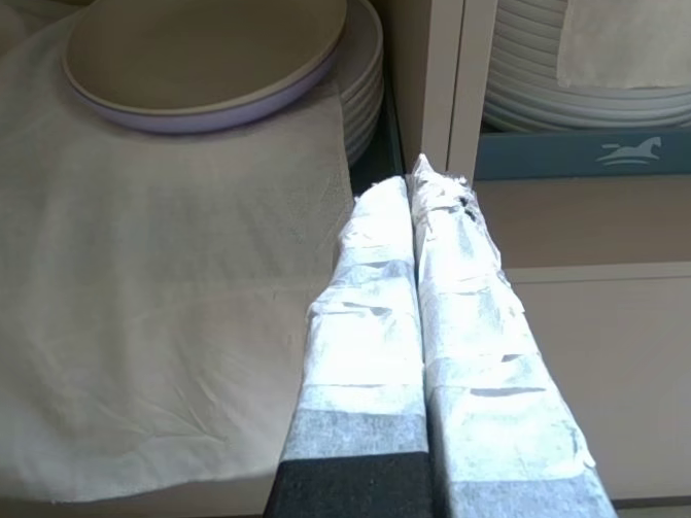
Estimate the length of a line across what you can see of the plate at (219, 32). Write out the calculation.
Actual size: about 18.3 cm
Opposite edges: (69, 39), (342, 27)
Apparent size = sqrt((342 - 69)^2 + (39 - 27)^2) = 273 px
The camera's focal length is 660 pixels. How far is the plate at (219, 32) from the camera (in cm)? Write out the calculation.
Distance from the camera = focal length * actual size / apparent size = 660 * 18.3 / 273 = 44.2 cm
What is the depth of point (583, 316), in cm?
44.7
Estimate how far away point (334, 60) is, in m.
0.411
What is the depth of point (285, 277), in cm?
40.8
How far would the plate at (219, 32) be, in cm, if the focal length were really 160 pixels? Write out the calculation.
Distance from the camera = focal length * actual size / apparent size = 160 * 18.3 / 273 = 10.7 cm
